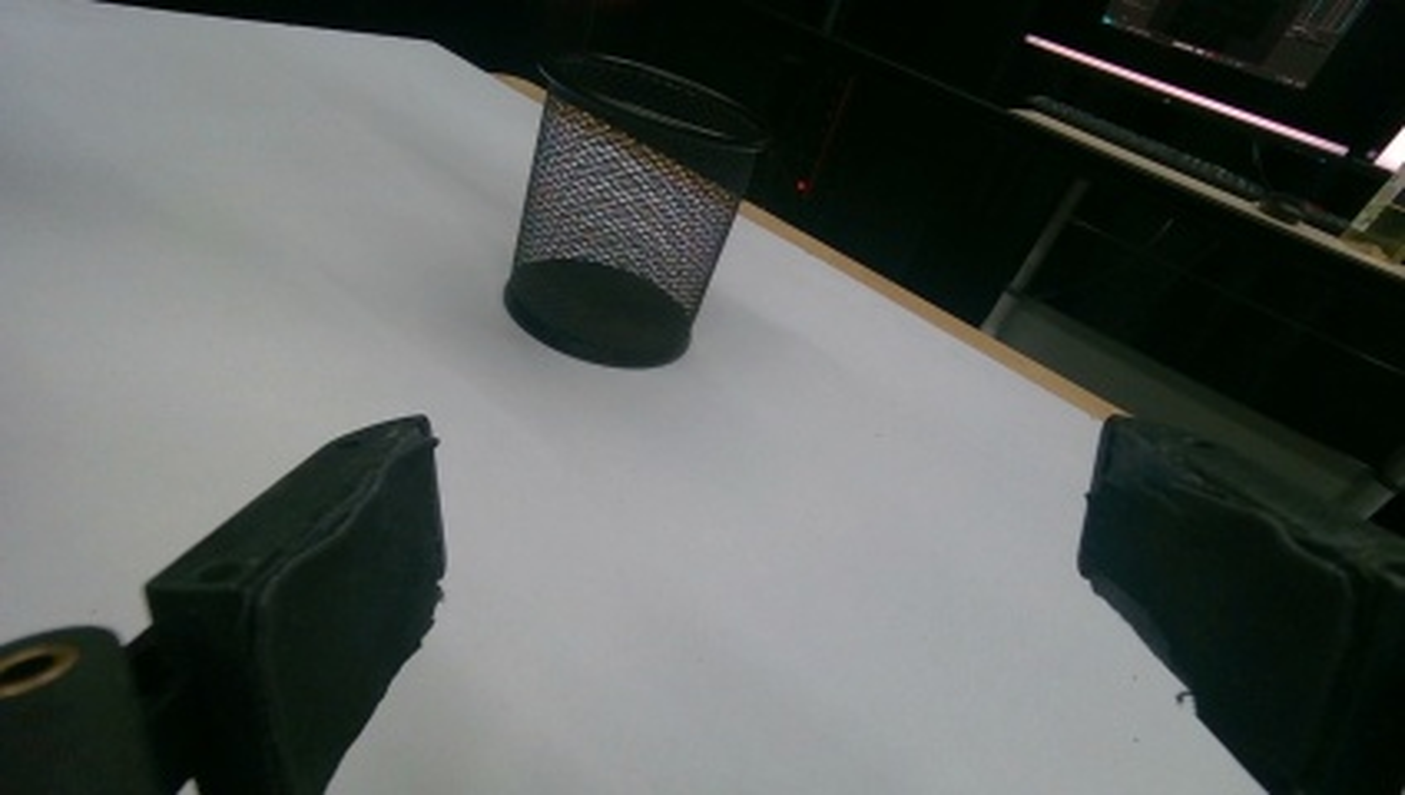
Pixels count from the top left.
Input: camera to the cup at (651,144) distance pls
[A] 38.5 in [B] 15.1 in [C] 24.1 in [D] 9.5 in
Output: D
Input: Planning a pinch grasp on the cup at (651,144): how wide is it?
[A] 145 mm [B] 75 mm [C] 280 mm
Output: B
